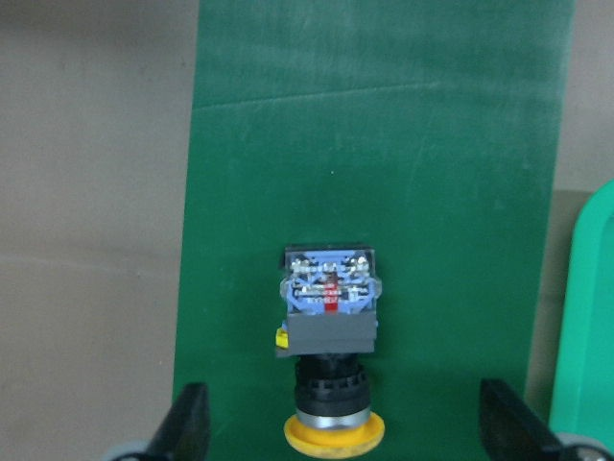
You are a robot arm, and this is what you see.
**Question:** tool tip to the green tray at <582, 400>, in tool frame
1: right by 13 centimeters, then down by 4 centimeters, then forward by 7 centimeters
2: left by 13 centimeters, then up by 4 centimeters, then forward by 7 centimeters
3: right by 13 centimeters, then up by 4 centimeters, then forward by 7 centimeters
4: left by 13 centimeters, then down by 4 centimeters, then forward by 7 centimeters
**Answer:** 1

